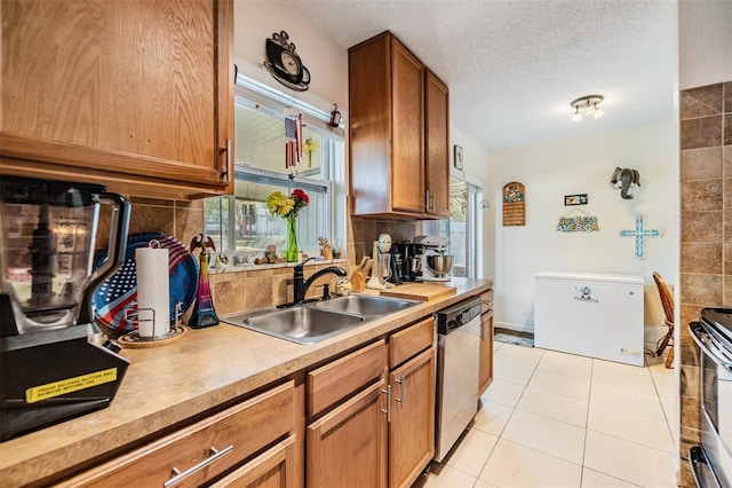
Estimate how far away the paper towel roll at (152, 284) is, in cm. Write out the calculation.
Opposite edges: (151, 241), (154, 339)
Real span ≈ 30.8 cm
Apparent span = √((154 - 151)² + (339 - 241)²) = 98 px
Focal length ≈ 310 px
Depth = focal length × real span / apparent span = 310 × 30.8 / 98 = 97.4 cm
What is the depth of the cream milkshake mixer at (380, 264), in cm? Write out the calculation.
Opposite edges: (381, 233), (384, 289)
Real span ≈ 36.8 cm
Apparent span = √((384 - 381)² + (289 - 233)²) = 56 px
Depth = focal length × real span / apparent span = 310 × 36.8 / 56 = 203.7 cm
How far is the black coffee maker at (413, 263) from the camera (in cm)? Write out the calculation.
Opposite edges: (410, 241), (410, 281)
Real span ≈ 31.0 cm
Apparent span = 281 - 241 = 40 px
Depth = focal length × real span / apparent span = 310 × 31.0 / 40 = 240.2 cm
